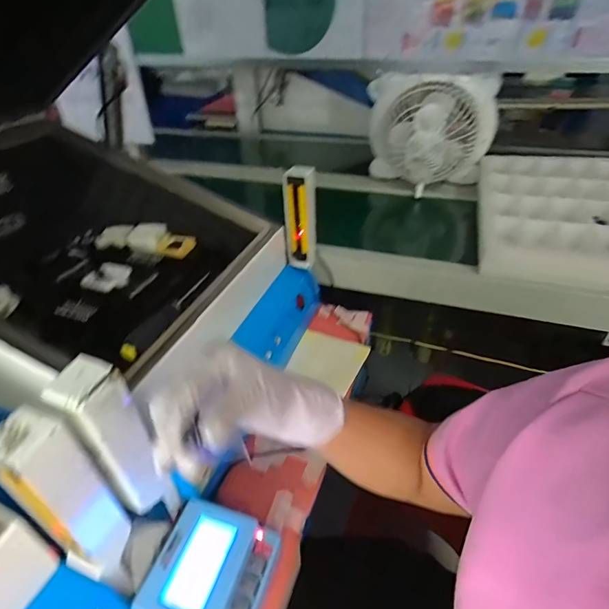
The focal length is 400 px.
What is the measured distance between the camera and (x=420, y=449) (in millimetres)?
390

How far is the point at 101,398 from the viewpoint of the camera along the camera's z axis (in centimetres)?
27.7

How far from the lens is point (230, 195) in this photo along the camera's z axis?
1.216 m

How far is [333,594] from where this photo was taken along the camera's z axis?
565 millimetres

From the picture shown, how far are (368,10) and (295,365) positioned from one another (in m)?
0.718

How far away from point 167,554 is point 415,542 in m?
0.376

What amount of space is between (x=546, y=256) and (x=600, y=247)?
5.61 inches

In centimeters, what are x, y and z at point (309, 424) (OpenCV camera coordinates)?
(0.4, 10.0, 33.2)

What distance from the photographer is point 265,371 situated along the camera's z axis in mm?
298

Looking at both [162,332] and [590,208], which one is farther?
[590,208]

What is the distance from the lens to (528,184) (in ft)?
2.646

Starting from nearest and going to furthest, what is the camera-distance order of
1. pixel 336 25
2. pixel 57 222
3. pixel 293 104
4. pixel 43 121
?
pixel 43 121
pixel 57 222
pixel 336 25
pixel 293 104

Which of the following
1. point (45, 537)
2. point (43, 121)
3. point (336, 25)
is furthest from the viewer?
point (336, 25)

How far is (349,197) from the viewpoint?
0.985m

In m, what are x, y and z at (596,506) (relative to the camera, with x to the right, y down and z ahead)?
(0.146, 0.100, 0.202)

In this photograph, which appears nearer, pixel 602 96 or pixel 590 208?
pixel 590 208

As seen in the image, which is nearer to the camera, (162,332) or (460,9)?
(162,332)

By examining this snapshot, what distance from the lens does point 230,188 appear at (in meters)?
1.208

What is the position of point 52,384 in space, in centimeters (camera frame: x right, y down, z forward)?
(-17.9, 5.7, 28.2)

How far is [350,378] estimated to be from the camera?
1.926 feet

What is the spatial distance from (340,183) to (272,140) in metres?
0.473

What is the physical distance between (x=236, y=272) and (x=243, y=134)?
989 millimetres

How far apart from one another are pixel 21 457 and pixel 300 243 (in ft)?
1.626
